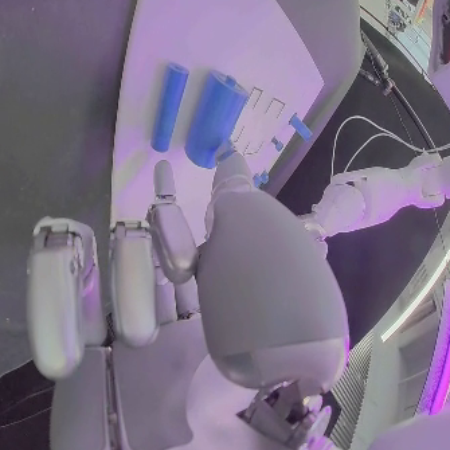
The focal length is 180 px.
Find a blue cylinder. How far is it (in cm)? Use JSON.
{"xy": [222, 102], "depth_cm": 11.5}
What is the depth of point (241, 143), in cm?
19.7
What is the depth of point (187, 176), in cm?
19.9
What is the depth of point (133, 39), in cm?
7.5
